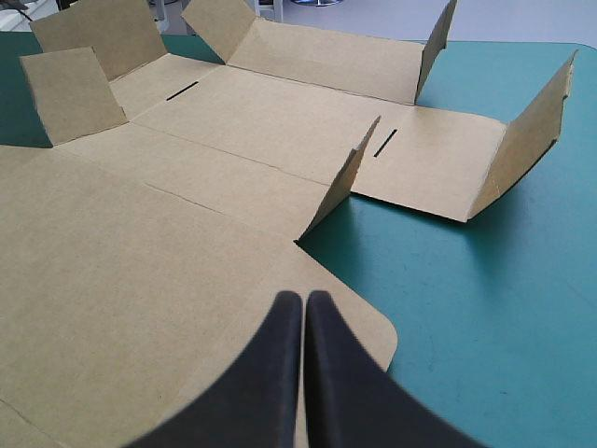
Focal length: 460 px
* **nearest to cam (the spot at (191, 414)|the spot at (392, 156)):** the spot at (191, 414)
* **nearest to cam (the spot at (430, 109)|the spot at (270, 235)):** the spot at (270, 235)
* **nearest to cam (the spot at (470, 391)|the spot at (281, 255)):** the spot at (470, 391)
